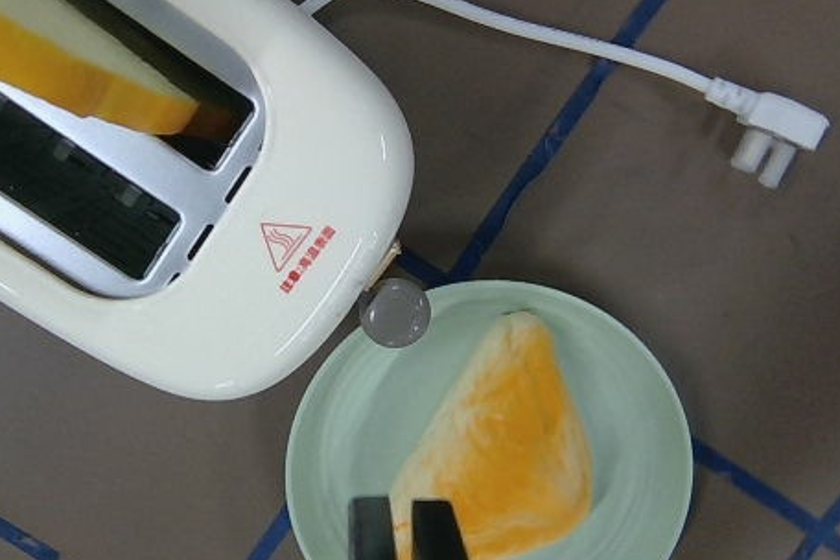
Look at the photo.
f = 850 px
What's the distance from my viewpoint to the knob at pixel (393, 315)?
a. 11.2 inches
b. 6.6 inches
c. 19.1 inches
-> a. 11.2 inches
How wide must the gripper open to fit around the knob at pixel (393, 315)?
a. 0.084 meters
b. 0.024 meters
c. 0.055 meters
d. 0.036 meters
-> b. 0.024 meters
